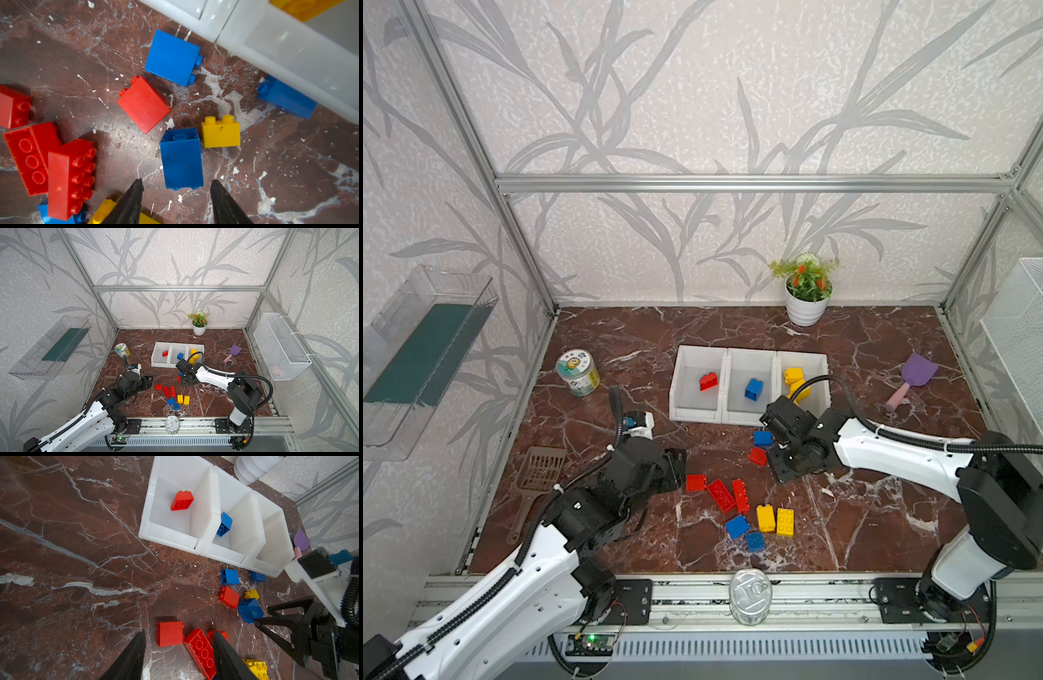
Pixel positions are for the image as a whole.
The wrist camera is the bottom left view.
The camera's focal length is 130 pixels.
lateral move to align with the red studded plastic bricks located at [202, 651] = 3.9cm to the right
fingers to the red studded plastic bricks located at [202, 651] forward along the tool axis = 6.3cm
